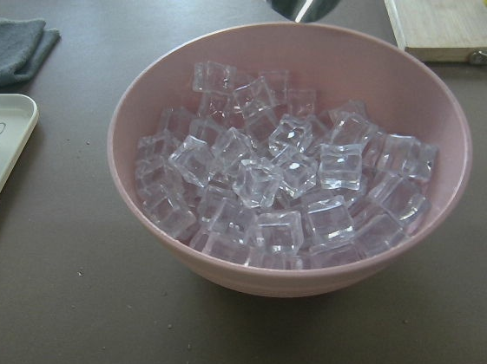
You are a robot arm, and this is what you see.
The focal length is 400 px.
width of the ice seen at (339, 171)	2.4 cm
